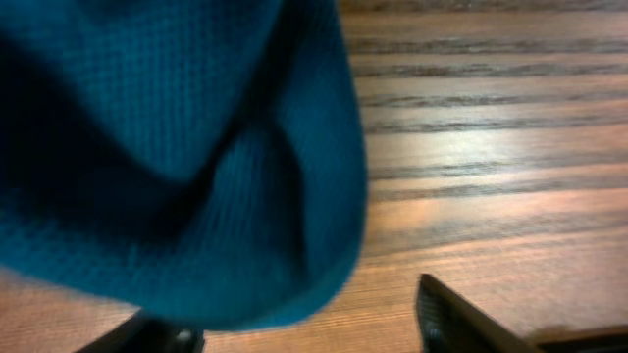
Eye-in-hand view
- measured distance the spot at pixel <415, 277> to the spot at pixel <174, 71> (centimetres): 10.1
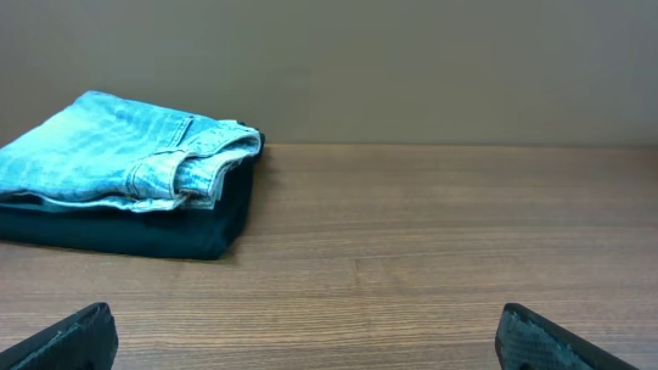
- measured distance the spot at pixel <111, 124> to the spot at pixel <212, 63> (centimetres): 16.1
